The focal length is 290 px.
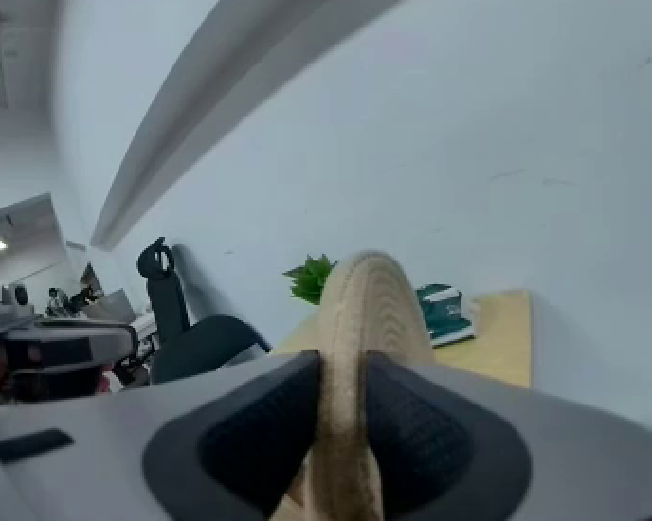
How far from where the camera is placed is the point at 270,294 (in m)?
1.012

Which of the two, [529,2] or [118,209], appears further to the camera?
[118,209]

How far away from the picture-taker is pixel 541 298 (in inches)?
18.95

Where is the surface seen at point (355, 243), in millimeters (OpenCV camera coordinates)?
(71, -40, 689)

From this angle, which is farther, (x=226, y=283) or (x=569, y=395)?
(x=226, y=283)

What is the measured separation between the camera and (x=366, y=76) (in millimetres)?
483

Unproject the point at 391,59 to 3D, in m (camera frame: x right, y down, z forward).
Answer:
(0.119, -0.368, 0.440)

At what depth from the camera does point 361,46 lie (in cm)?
45.8

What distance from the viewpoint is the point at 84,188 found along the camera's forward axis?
67.39 inches

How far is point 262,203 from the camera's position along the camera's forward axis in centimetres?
82.6

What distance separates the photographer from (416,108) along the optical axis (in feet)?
1.514

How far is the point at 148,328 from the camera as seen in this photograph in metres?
1.658

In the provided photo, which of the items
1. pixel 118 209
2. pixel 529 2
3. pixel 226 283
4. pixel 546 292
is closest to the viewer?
pixel 529 2

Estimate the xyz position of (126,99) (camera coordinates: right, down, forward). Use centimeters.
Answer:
(-70.3, -52.7, 78.4)

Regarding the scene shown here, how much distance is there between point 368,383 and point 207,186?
100.6 cm

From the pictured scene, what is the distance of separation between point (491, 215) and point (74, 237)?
345.5 cm

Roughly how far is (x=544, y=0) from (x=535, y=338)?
62.6 centimetres

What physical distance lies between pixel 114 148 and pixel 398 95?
1.162 metres

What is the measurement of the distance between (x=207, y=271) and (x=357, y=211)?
0.861 m

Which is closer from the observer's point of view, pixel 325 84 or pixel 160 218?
pixel 325 84

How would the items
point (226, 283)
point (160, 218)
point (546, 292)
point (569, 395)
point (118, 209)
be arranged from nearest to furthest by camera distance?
point (546, 292) < point (569, 395) < point (226, 283) < point (160, 218) < point (118, 209)

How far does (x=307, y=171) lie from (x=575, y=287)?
2.051 ft

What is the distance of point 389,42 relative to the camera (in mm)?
426
